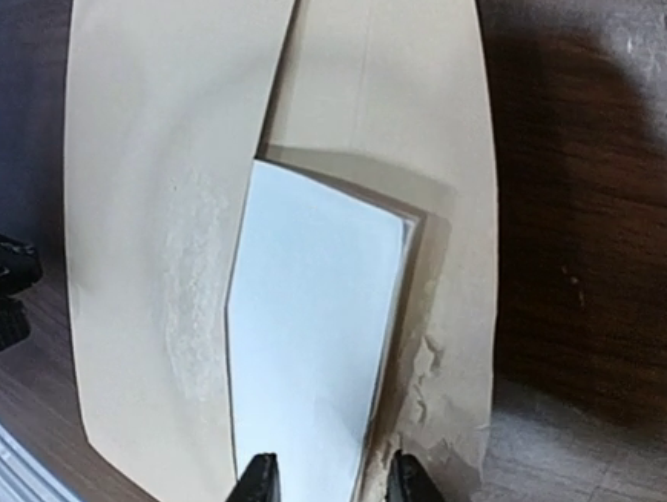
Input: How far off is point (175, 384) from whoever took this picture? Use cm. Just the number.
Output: 16.6
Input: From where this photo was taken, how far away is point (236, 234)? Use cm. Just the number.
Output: 13.5
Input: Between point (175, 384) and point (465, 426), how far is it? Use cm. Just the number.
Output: 9.8
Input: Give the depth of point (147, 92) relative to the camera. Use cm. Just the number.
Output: 14.0
